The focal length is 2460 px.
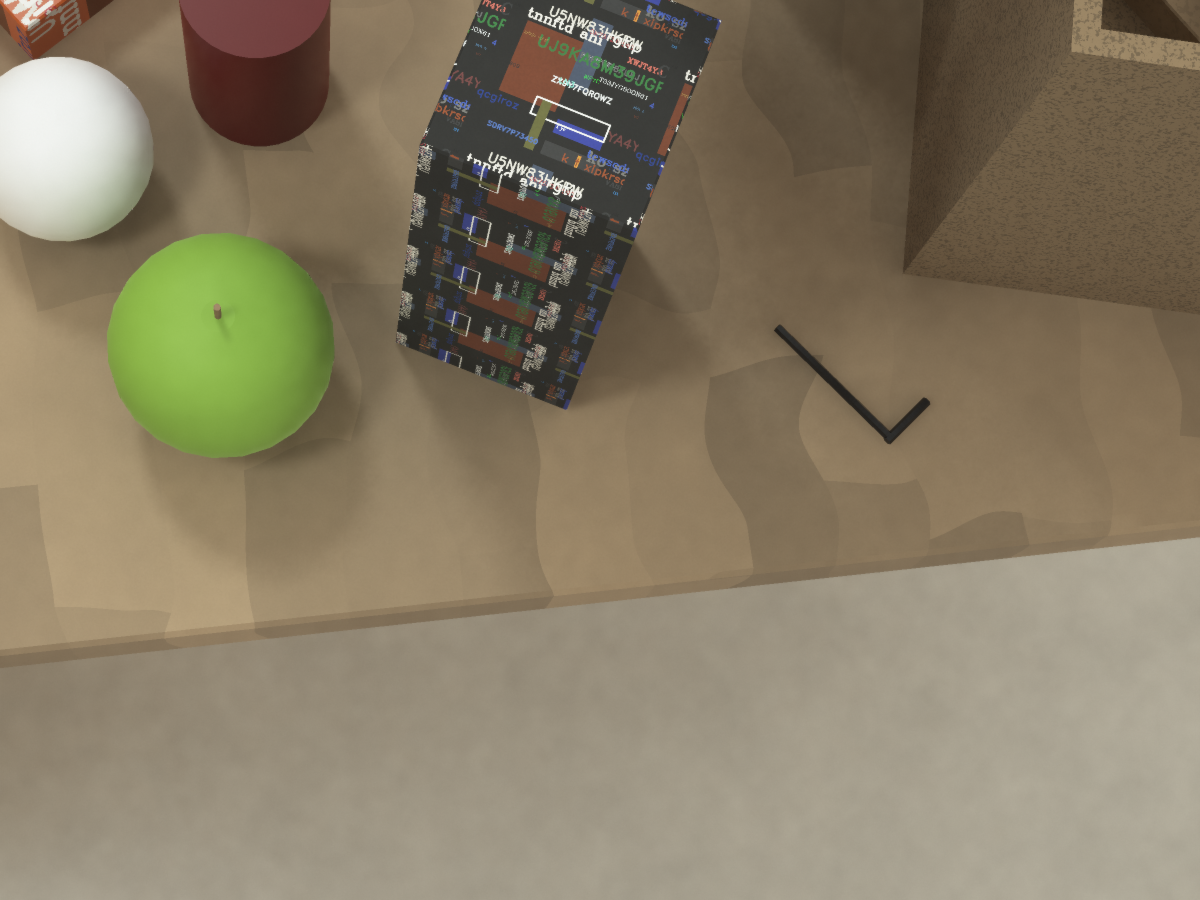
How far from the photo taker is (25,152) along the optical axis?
2.839 feet

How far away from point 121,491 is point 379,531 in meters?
0.10

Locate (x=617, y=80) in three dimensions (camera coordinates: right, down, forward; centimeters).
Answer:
(0.5, -11.1, 73.9)

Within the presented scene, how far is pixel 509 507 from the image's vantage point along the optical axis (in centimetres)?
92.0

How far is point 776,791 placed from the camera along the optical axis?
5.964 ft

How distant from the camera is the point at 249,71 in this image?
870 millimetres

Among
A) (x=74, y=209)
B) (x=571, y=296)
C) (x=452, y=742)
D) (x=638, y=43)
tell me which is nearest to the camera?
(x=638, y=43)

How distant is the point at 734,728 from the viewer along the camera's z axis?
5.989 ft

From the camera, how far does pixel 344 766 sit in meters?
1.79

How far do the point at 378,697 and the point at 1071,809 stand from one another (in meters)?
0.52

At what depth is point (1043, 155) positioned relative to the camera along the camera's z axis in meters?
0.83

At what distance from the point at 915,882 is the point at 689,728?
201mm

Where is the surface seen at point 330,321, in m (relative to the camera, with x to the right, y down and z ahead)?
(-0.096, -0.046, 0.881)

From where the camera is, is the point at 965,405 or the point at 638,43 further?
the point at 965,405

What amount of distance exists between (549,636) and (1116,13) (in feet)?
3.03

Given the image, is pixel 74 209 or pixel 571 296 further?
pixel 74 209

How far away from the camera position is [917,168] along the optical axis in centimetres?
95.8
